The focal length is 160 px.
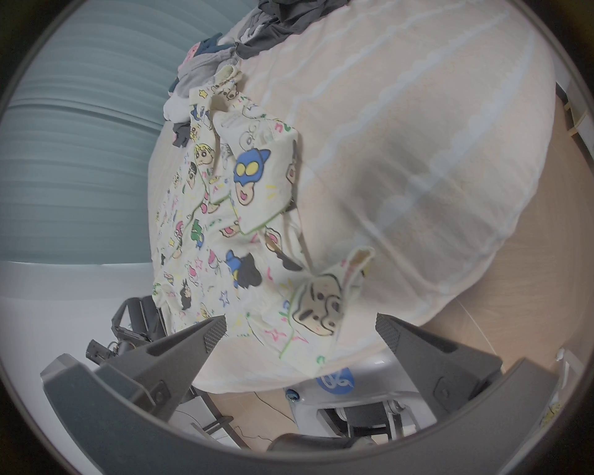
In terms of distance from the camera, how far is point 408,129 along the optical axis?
97 millimetres

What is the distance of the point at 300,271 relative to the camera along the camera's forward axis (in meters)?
0.132

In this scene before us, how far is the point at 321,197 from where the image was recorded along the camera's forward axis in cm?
13.8

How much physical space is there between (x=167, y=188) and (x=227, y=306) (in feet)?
1.580

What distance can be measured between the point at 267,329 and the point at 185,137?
0.517 meters

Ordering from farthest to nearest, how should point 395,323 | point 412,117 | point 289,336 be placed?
point 289,336, point 412,117, point 395,323

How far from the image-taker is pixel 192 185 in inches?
9.60

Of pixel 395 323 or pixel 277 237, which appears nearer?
pixel 395 323

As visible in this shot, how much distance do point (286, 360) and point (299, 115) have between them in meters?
0.263

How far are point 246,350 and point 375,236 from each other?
0.697 feet

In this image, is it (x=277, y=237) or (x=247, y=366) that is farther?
(x=247, y=366)

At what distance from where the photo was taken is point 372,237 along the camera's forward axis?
11.6cm

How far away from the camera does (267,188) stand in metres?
0.127

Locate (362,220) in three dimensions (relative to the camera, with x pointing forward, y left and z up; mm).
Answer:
(120, -52, 14)

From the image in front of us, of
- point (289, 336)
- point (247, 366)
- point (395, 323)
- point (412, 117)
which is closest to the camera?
point (395, 323)

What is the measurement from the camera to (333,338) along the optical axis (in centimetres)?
10.9

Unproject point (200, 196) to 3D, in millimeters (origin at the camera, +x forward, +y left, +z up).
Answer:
(242, 163, 69)

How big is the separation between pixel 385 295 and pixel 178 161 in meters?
0.568

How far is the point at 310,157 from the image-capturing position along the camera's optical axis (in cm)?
14.5

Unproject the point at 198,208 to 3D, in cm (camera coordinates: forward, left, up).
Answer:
(24.8, 17.0, 5.1)

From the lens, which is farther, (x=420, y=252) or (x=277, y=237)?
(x=277, y=237)

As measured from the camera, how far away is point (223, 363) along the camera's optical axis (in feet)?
0.707

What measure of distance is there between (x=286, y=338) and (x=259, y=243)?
0.097 meters
